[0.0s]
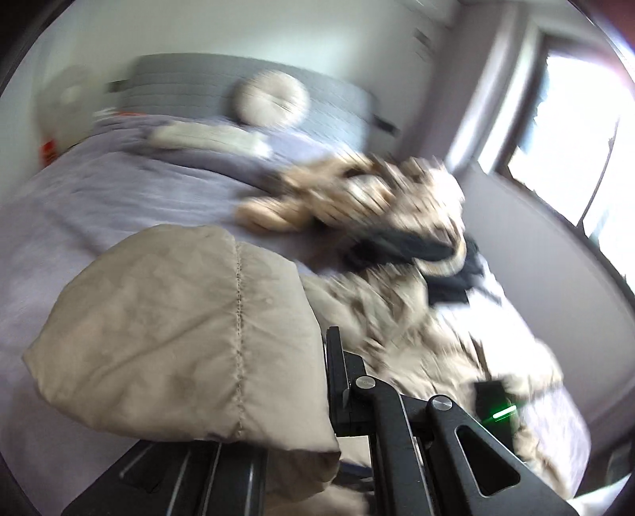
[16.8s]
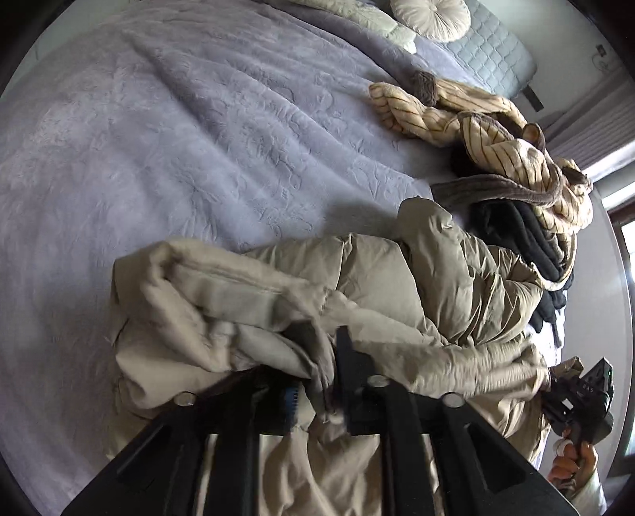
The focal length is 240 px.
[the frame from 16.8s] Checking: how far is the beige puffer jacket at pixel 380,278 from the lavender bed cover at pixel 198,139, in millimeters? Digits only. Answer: 233
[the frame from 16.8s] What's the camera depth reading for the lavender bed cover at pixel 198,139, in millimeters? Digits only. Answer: 213
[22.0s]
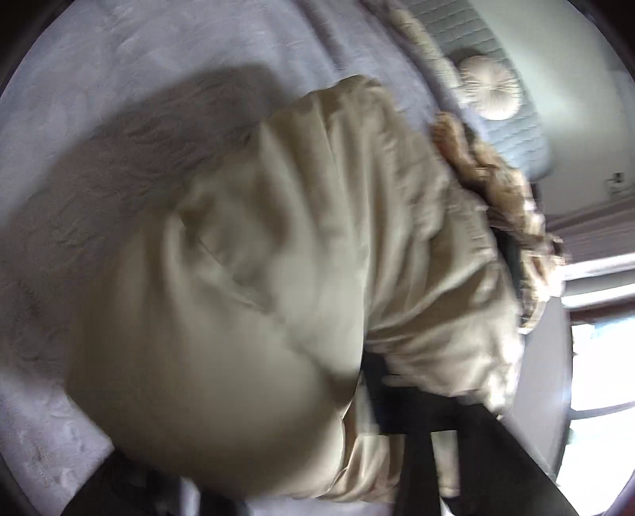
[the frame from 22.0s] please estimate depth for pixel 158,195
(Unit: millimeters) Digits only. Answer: 92
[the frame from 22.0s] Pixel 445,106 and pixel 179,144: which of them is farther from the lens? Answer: pixel 445,106
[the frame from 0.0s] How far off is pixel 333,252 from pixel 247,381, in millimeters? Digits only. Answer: 414
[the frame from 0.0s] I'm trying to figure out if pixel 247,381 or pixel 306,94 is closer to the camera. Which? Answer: pixel 247,381
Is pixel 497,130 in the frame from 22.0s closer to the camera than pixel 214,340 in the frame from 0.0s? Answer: no
